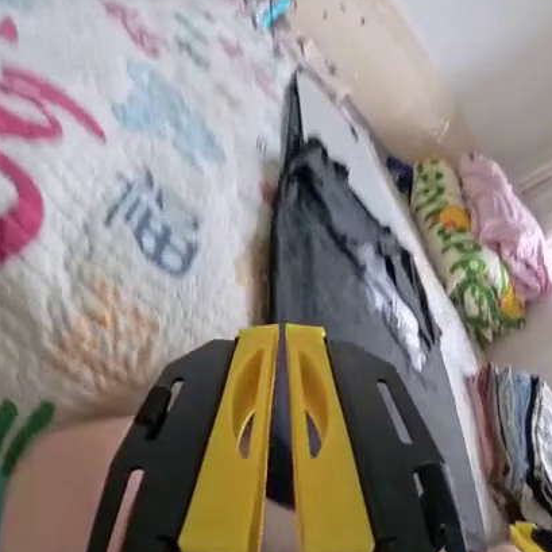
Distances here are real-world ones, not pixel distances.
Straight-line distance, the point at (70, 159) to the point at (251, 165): 0.304 metres.
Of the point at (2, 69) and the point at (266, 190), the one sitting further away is the point at (266, 190).
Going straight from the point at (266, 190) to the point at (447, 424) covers 0.456 metres.
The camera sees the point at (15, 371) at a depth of 0.202 metres.
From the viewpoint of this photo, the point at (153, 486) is 0.066 metres away.
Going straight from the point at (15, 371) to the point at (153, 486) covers 0.196 metres.
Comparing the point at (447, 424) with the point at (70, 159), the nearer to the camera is the point at (70, 159).
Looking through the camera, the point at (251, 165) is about 0.511 metres away.
